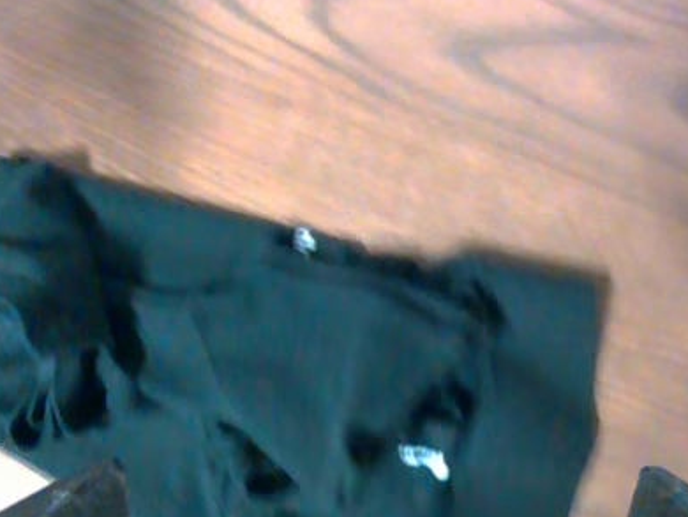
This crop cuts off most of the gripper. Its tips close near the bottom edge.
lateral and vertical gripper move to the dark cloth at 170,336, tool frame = Left by 13.1 centimeters / down by 9.6 centimeters.
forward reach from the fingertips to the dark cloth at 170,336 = 24.1 centimeters.
